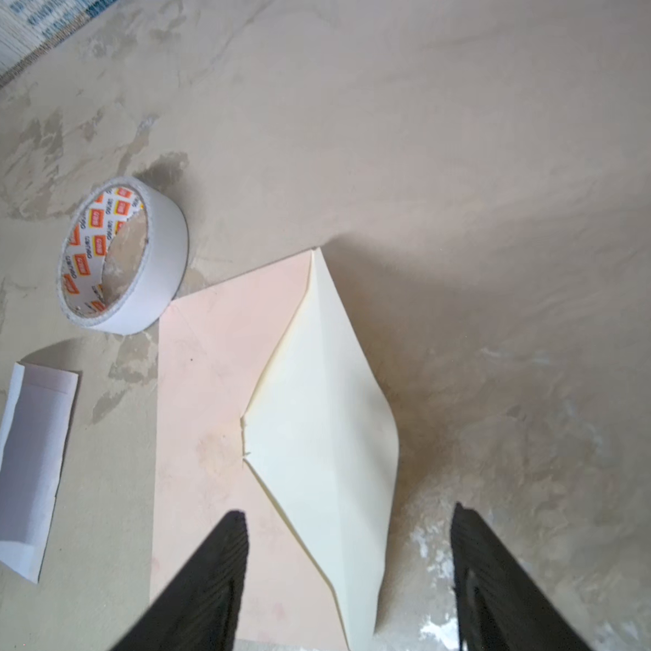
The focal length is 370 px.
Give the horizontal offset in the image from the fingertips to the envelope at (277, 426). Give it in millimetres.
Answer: left by 33
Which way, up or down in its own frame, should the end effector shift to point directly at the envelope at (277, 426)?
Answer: down
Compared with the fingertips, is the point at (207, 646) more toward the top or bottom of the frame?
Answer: bottom
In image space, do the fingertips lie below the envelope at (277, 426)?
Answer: yes
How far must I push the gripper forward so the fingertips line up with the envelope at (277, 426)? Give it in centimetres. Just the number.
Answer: 7.7
